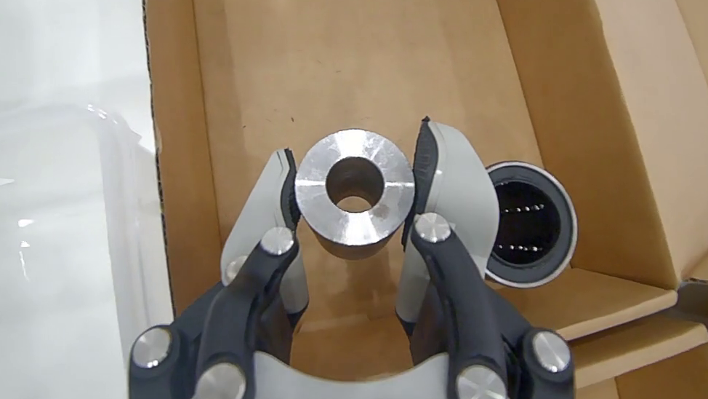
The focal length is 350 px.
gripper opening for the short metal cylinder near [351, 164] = 3.7 centimeters.
